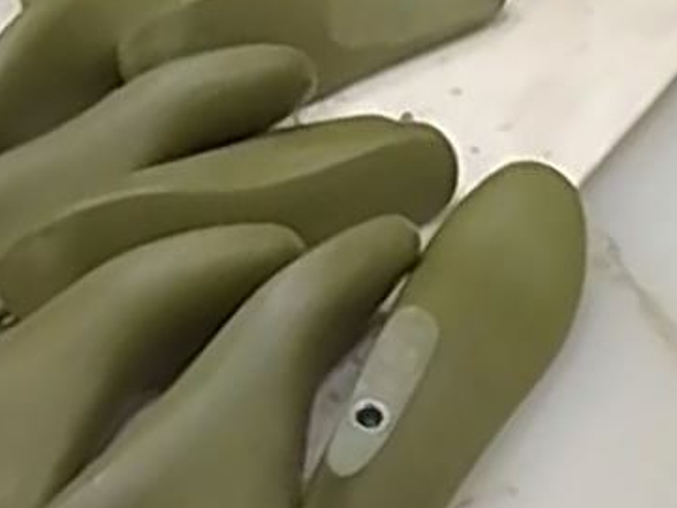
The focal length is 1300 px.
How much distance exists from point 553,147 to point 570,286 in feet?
0.468

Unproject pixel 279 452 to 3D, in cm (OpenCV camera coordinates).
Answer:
(-2.7, 9.0, 58.7)

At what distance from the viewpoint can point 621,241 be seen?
2.354ft

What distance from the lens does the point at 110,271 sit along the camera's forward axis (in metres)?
0.628

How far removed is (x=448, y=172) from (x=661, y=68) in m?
0.175

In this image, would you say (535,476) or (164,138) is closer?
(535,476)

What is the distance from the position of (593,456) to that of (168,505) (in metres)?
0.207

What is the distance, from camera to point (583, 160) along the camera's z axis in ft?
2.500

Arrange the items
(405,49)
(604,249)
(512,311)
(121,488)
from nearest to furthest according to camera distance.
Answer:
(121,488) → (512,311) → (604,249) → (405,49)

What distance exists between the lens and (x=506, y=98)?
812 mm

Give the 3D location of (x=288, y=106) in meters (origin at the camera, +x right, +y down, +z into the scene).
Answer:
(-0.029, -0.087, 0.774)

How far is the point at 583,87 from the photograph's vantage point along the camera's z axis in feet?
2.650

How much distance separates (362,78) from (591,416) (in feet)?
0.956

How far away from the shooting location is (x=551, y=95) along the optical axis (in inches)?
31.82

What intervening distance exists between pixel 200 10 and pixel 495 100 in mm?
190

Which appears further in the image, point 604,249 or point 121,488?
point 604,249

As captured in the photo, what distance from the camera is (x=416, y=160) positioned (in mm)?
715

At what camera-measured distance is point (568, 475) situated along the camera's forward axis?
2.034 feet

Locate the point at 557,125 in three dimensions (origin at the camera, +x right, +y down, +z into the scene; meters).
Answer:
(0.133, -0.078, 0.789)

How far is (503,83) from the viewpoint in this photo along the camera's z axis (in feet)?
2.691

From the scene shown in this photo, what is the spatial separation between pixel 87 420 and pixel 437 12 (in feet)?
1.231

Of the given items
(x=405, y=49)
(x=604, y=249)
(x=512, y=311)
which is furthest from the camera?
(x=405, y=49)

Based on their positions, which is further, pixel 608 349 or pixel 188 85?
pixel 188 85
